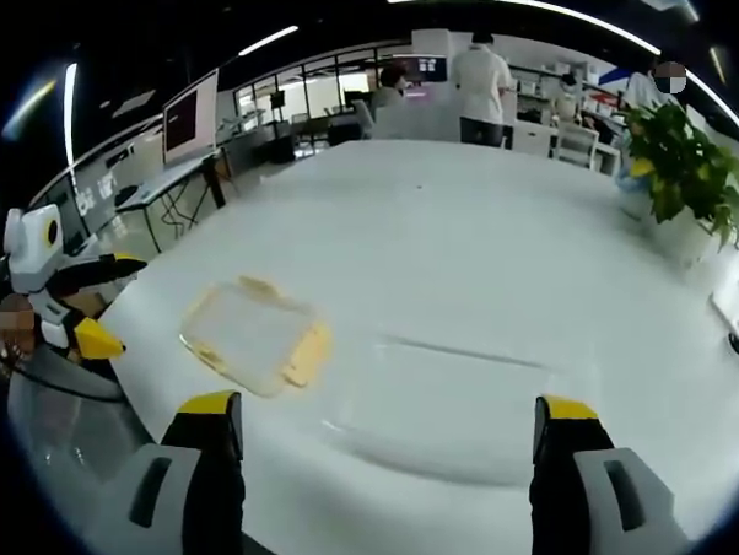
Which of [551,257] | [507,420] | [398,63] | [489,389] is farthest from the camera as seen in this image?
[398,63]

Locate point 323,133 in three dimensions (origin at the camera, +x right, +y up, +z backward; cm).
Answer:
(-89.4, 271.7, -431.6)

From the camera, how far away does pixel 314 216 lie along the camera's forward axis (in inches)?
17.98

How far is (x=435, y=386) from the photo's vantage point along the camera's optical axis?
0.624 feet

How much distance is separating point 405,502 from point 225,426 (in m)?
0.131

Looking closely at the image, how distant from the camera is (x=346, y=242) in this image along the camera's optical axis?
14.60 inches

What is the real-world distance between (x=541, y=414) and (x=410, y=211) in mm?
389

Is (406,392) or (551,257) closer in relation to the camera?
(406,392)

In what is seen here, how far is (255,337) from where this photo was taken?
0.821 ft

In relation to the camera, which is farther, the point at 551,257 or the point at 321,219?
the point at 321,219

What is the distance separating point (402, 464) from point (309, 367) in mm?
115

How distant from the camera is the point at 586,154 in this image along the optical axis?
184.9cm

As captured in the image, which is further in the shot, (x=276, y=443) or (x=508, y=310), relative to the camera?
(x=508, y=310)

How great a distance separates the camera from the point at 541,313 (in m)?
0.227

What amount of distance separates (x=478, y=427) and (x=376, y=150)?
36.11 inches

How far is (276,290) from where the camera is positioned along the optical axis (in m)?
0.305

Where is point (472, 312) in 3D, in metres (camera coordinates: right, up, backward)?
(0.102, -0.035, -0.245)

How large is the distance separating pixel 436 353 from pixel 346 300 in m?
0.113

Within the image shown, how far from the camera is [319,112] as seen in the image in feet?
13.629

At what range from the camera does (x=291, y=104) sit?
13.697ft

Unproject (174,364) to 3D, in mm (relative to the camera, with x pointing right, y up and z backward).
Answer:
(-228, -97, -227)

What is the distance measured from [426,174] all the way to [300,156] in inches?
178.06

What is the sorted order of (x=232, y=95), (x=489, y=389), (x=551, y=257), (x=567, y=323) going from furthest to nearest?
(x=232, y=95), (x=551, y=257), (x=567, y=323), (x=489, y=389)
